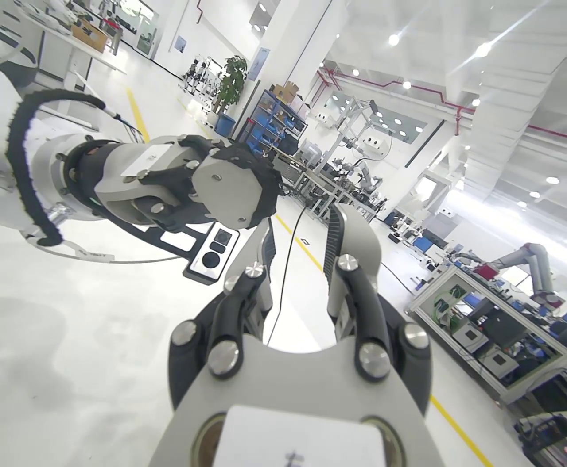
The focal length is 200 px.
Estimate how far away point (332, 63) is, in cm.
645.9
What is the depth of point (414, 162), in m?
6.029
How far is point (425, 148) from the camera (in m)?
5.908
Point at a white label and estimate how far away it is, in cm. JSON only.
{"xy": [257, 437], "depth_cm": 4.2}
